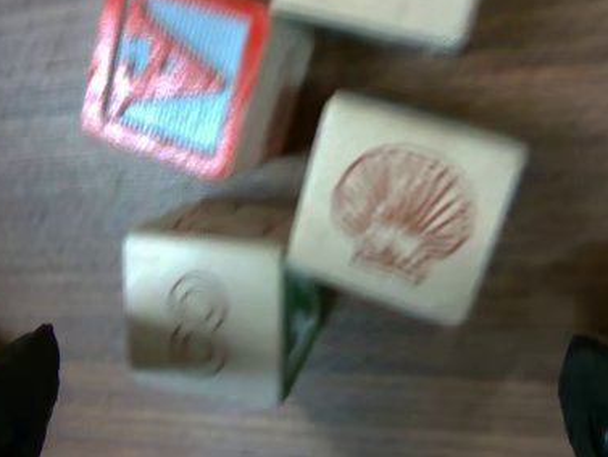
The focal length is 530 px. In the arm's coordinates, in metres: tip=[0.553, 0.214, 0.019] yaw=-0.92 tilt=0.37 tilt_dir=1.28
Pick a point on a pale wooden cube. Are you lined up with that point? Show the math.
Pale wooden cube: at (413, 175)
Going straight down, the gripper lands at: (314, 347)
Error right in the image ≈ 0.018 m
Error up in the image ≈ 0.035 m
Image right, in the arm's axes = (cos(yaw), sin(yaw)) = (cos(-0.92), sin(-0.92)) = (0.606, -0.796)
Image up, in the arm's axes = (-sin(yaw), cos(yaw)) = (0.796, 0.606)
Move = error right × image right + error up × image up = 0.018 × (0.606, -0.796) + 0.035 × (0.796, 0.606) = (0.039, 0.007) m
New position = tip + move = (0.553, 0.214) + (0.039, 0.007) = (0.592, 0.221) m
Length of the move = √(0.039² + 0.007²) = 0.040 m
Lined up (within 0.02 m)? 0.040 ≥ 0.02, so no
